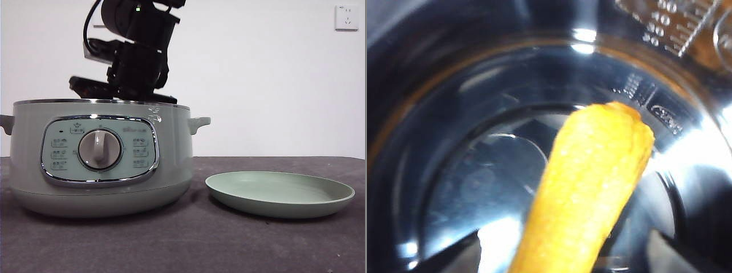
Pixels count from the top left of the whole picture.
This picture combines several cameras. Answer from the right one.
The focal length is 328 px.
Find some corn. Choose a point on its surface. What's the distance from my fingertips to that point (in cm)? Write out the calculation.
Where the fingertips would meet: pixel (567, 236), depth ≈ 13.4 cm
Corn: pixel (572, 232), depth ≈ 12.2 cm
Ahead = object depth − fingertip depth = 12.2 − 13.4 = -1.2 cm
Right of the fingertips ≈ 0.2 cm
Down from the fingertips ≈ -0.4 cm
Straight-line distance = √(ahead² + right² + down²) = √((-1.2)² + 0.2² + (-0.4)²) = 1.3 cm
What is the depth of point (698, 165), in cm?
15.2
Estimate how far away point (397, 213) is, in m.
0.16
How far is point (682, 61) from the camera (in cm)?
13.5
